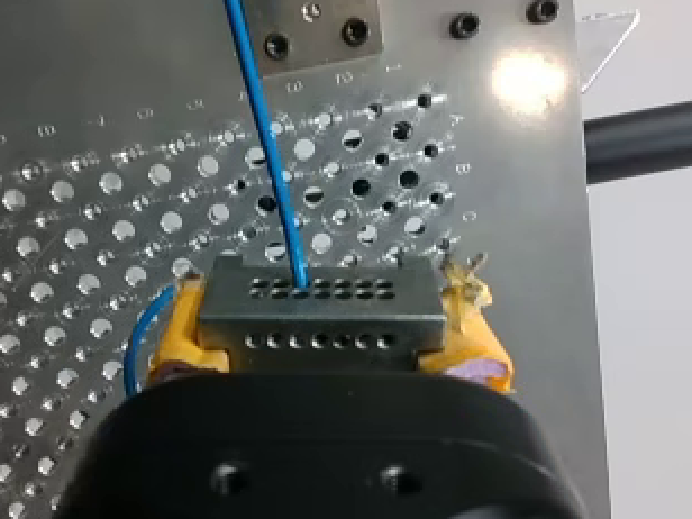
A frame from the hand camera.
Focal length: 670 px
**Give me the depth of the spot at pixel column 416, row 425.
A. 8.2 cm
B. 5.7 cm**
A

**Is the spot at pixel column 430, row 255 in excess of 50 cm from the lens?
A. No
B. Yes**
A

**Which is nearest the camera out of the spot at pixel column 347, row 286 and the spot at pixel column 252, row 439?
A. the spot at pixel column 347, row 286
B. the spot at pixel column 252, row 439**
B

